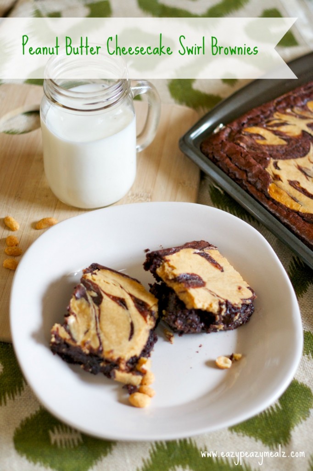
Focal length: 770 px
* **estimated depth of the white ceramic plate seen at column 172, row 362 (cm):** 58.2
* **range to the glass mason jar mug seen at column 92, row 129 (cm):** 63.0
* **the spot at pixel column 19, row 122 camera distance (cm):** 76.6
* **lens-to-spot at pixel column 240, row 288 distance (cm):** 59.5
